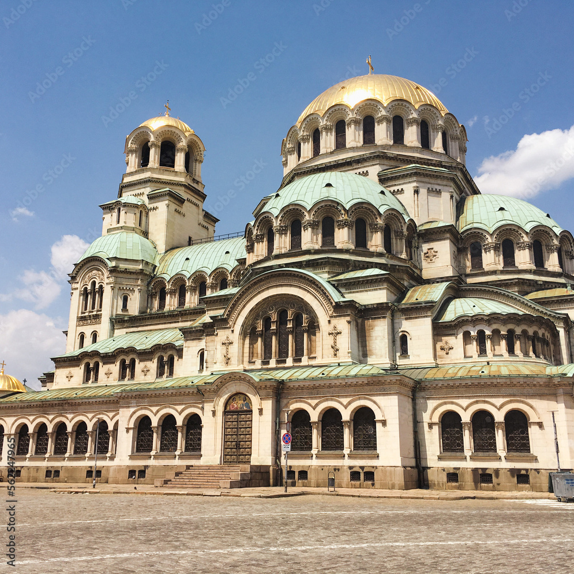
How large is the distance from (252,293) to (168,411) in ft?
27.5

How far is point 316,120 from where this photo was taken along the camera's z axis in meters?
51.2

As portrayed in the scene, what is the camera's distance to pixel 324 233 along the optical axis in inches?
1599

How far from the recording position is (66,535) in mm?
13328

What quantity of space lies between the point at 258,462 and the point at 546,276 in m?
24.5

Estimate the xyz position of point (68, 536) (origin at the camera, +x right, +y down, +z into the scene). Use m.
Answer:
(-4.55, 5.21, 13.07)

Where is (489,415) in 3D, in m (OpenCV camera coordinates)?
(9.90, 6.29, 30.62)

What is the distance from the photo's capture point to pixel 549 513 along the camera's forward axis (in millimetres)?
18398

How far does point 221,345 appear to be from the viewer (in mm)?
37875

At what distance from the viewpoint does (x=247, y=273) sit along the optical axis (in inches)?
1679

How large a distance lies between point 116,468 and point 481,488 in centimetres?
2053

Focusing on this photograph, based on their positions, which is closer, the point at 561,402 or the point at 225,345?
the point at 561,402

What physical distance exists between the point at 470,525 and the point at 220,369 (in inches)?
931

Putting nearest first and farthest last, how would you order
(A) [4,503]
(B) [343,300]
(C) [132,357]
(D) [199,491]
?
(A) [4,503], (D) [199,491], (B) [343,300], (C) [132,357]

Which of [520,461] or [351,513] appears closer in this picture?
[351,513]

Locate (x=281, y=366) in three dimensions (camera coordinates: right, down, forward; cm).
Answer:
(-30, 456, 3585)

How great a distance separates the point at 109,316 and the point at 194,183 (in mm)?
17059

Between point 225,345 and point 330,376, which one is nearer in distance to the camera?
point 330,376

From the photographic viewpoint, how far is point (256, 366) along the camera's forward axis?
121 feet

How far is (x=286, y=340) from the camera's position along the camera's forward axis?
1437 inches

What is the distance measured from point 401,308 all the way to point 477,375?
6.58 metres

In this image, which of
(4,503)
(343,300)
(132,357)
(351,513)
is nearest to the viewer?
(351,513)

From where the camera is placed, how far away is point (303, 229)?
40218 millimetres
